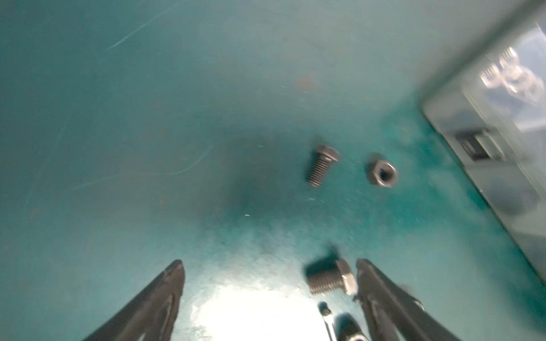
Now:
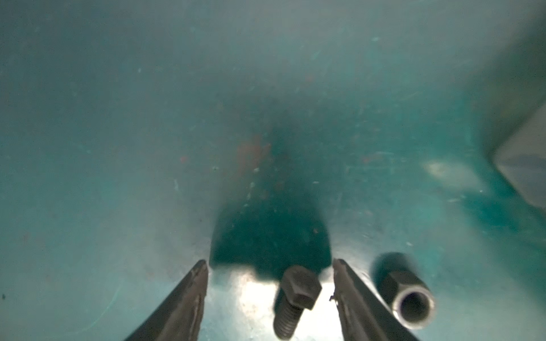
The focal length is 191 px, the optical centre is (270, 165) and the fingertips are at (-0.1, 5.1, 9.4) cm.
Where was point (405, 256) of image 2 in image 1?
[381, 154]
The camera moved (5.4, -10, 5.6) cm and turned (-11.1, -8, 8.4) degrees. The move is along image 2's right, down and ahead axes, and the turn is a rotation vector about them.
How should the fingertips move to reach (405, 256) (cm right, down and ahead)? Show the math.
Same point in image 1: (381, 154)
Lens distortion: small
With the camera's turn undone = (381, 154) rotated by (11.1, 8, -8.4) degrees = (420, 92)
Shift in y = 92 - 256 = -164 px
Pixels from centre = 92 - 165 = -73 px
Depth = (focal length * move down - pixels from centre * move ahead) / shift = (191 * (-10) - (-73) * 5.6) / (-164) = (-1910 - (-408.8)) / (-164) = -1501.2 / (-164) = 9.2 cm
Right of the camera ~ 6.5 cm
Down from the camera ~ 4.1 cm
From the fingertips = (right, down, depth) - fingertips = (6.5, 4.1, 9.2) - (-0.1, 5.1, 9.4) = (6.6, -1.0, -0.2) cm
Would closing now pinch that exact spot? no
